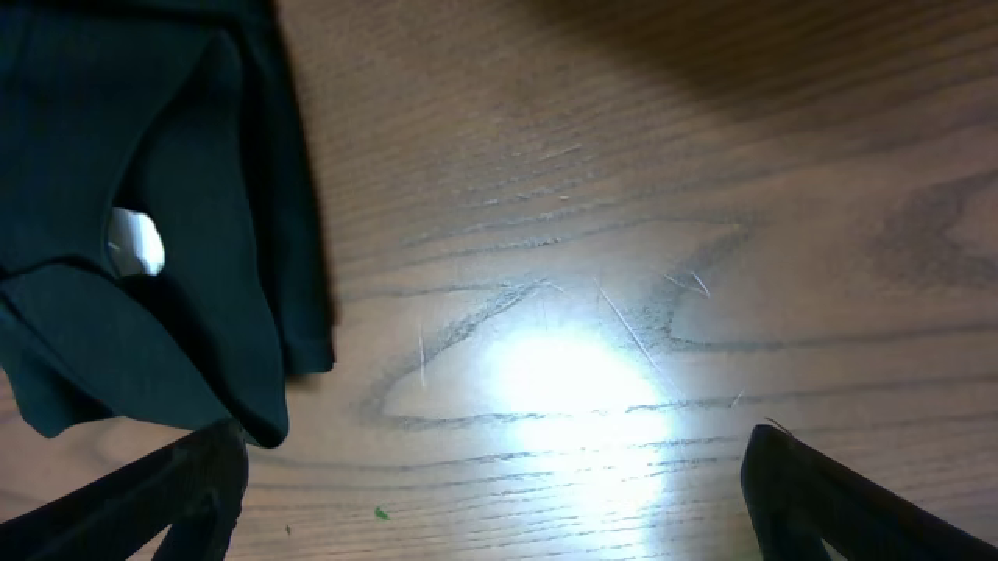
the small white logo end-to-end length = 2.7 cm
